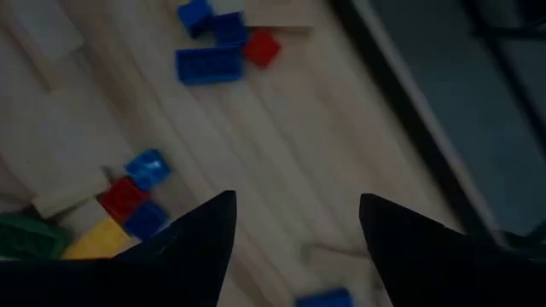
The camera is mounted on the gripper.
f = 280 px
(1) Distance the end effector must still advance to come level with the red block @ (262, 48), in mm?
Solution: About 219 mm, forward only.
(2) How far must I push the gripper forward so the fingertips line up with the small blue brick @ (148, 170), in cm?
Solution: About 16.1 cm, forward only.
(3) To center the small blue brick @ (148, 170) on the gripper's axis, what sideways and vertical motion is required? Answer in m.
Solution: Move the gripper 0.139 m left and 0.059 m down.
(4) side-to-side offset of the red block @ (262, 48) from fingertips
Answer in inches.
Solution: Around 1.0 in left.
